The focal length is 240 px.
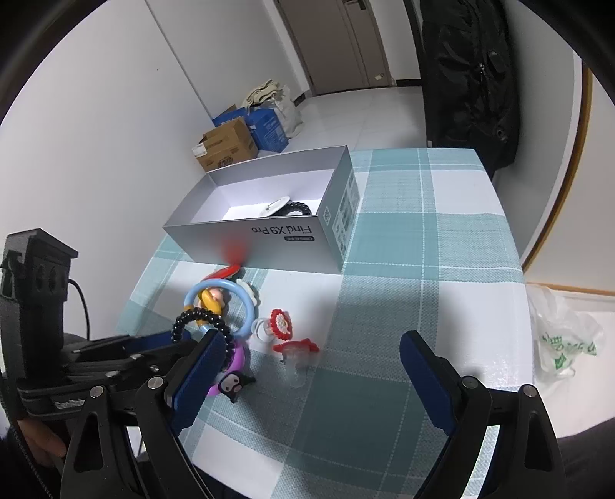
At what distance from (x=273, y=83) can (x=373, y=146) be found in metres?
0.724

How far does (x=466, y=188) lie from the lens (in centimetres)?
19.5

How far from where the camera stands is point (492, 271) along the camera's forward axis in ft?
0.461

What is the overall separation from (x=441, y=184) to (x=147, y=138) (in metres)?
1.158

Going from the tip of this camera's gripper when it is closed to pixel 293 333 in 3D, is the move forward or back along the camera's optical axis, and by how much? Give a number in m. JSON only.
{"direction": "forward", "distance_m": 0.039}

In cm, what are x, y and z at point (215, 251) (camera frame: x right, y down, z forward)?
(-9.6, -1.5, 21.9)

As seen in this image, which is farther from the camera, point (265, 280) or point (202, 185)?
point (202, 185)

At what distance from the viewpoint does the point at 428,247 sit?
0.570ft

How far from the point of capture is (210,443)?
0.128 metres

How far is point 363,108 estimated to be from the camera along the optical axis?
4.777 feet

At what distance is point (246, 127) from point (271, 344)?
1.190 meters

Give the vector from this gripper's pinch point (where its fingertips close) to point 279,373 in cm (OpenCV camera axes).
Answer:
(-2.5, 3.8, 2.3)

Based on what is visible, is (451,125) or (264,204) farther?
(451,125)

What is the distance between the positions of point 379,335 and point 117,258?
105.4 centimetres

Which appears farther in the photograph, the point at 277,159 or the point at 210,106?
the point at 210,106

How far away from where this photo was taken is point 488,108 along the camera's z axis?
237 millimetres

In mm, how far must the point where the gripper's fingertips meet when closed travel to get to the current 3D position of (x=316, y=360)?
34

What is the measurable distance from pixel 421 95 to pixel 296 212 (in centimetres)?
203.9

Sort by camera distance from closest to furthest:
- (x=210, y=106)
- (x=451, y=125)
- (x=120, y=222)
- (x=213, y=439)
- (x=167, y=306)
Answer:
(x=213, y=439)
(x=167, y=306)
(x=451, y=125)
(x=120, y=222)
(x=210, y=106)

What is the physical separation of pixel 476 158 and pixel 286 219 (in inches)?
9.70

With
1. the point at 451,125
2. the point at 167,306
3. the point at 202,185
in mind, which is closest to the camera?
the point at 167,306

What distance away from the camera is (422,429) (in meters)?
0.102

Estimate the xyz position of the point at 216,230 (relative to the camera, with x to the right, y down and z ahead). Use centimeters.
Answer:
(-8.0, -3.0, 18.4)

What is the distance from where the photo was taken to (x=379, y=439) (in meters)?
0.107

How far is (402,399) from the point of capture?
0.386ft

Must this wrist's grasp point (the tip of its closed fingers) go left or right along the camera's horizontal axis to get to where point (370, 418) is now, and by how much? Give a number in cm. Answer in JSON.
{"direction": "right", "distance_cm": 3.3}

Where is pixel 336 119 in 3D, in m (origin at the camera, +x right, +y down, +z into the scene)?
(0.159, -1.040, 1.438)
